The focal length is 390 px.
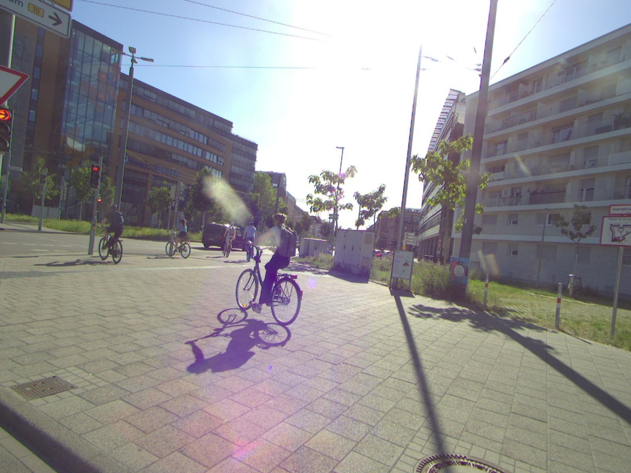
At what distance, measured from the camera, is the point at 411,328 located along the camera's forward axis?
22.2ft

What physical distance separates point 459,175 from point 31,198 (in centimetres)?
6713

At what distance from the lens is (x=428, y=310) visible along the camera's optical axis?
9.12m

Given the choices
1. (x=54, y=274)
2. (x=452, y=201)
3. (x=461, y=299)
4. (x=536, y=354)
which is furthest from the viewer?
(x=452, y=201)

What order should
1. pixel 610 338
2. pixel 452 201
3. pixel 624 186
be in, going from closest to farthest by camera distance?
pixel 610 338 < pixel 452 201 < pixel 624 186

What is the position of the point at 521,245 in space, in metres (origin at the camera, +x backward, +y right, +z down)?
(-40.46, 21.37, 0.91)

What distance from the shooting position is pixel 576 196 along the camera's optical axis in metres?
35.0

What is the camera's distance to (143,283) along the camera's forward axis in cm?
868

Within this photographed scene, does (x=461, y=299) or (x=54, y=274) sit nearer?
(x=54, y=274)

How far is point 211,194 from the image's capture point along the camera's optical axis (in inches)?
1425

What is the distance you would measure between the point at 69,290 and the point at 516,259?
42.3m

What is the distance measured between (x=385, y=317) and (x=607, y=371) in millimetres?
3516

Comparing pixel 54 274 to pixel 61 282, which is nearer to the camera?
pixel 61 282

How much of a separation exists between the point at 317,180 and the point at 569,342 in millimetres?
18360

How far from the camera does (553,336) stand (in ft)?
24.3

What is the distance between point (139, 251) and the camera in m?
19.1

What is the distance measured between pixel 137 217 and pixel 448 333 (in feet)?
256

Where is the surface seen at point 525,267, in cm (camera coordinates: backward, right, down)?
(-3971, 2137, 302)

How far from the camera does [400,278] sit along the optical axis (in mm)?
12886

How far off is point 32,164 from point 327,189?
58129 millimetres

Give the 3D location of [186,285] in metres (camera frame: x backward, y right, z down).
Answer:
(-9.07, -3.02, 1.10)

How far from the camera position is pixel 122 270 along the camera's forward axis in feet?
34.0

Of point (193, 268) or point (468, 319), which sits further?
point (193, 268)
